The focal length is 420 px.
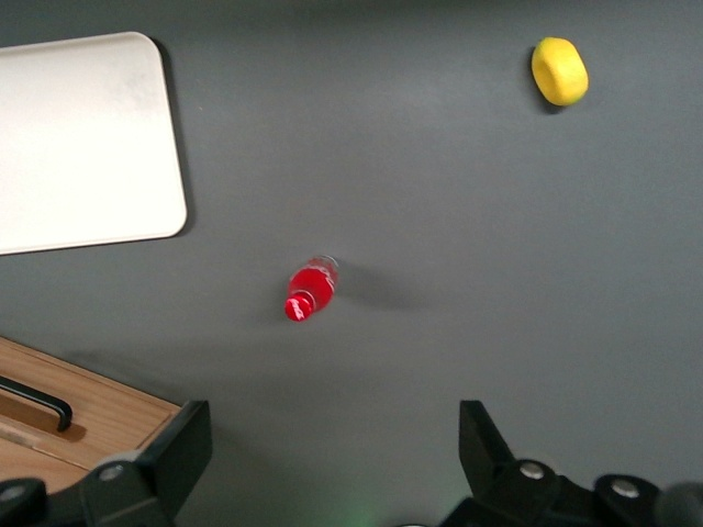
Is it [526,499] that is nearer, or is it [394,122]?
[526,499]

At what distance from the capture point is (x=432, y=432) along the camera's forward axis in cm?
64.0

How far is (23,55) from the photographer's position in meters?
0.561

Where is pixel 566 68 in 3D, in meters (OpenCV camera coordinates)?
(0.247, -0.231, 0.495)

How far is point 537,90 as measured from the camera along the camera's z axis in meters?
0.552

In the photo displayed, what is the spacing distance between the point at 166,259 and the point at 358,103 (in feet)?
1.143

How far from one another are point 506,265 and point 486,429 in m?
0.508

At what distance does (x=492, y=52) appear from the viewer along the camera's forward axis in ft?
1.787

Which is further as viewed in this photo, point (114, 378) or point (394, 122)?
point (114, 378)

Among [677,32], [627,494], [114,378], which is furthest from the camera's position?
[114,378]

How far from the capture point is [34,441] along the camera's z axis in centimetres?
49.0

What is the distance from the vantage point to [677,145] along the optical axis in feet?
1.836

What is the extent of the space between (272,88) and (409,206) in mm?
241

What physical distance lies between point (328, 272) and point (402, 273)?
0.123 m

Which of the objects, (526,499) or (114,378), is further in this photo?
(114,378)

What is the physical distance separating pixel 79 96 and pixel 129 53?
0.091 m

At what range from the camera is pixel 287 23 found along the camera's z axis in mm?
545

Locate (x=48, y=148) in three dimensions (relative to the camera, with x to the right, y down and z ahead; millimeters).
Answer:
(-427, -161, 582)

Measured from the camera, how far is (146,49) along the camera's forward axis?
556 mm

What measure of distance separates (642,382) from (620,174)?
309mm

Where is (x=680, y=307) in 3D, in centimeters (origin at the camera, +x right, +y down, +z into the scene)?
(46.2, 6.3, 59.8)

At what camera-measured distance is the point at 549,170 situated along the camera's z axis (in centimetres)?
56.9

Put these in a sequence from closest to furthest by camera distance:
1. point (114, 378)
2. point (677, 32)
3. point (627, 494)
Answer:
point (627, 494), point (677, 32), point (114, 378)
